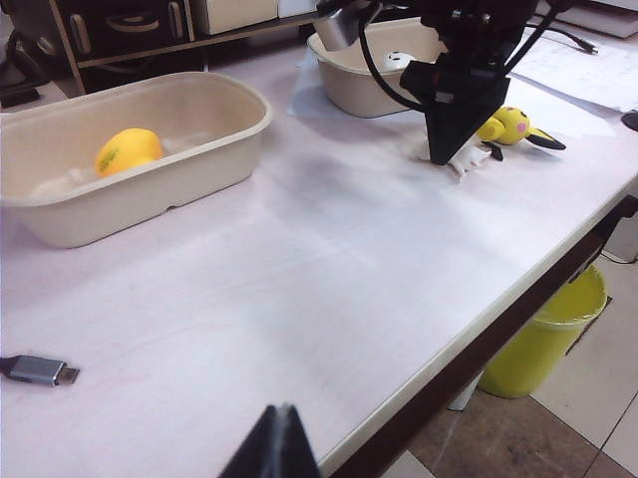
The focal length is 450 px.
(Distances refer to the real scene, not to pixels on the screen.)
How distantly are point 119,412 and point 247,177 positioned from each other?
0.187 meters

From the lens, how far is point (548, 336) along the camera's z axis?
0.813 meters

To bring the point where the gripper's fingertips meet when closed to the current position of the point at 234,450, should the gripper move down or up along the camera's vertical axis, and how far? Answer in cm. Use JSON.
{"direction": "down", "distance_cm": 5.0}

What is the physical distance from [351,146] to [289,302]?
0.568 feet

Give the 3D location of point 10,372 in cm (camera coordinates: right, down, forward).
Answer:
(-14.3, 6.0, 20.5)

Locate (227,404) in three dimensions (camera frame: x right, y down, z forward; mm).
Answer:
(-45, 74, 205)

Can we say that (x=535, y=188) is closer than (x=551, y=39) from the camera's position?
Yes

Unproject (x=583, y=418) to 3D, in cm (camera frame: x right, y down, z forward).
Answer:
(51.9, 36.2, 92.1)

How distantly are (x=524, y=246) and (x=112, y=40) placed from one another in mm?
355

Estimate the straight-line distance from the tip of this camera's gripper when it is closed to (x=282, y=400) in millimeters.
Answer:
118

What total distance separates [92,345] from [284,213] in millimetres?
139

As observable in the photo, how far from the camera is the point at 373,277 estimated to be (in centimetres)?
26.6

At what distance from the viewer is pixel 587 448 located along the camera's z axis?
879mm

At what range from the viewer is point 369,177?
0.342 metres

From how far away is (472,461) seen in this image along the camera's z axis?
85.8 cm

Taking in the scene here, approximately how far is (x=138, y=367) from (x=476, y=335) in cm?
18.1

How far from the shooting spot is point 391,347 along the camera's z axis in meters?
0.231

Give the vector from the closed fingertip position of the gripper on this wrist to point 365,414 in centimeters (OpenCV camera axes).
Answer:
(2.6, 4.1, 10.9)

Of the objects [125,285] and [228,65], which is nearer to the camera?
[125,285]

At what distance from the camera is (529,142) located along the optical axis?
0.388 metres

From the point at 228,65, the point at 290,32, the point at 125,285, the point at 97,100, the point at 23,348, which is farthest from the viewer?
the point at 290,32

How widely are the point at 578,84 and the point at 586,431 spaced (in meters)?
0.731

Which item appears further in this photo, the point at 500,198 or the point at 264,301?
the point at 500,198

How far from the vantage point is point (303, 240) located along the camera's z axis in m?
0.288

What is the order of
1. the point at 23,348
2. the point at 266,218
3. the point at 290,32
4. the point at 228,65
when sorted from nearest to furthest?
1. the point at 23,348
2. the point at 266,218
3. the point at 228,65
4. the point at 290,32

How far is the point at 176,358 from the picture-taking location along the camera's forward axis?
0.727ft

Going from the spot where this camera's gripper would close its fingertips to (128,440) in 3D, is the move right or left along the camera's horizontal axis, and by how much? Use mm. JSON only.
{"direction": "left", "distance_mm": 75}
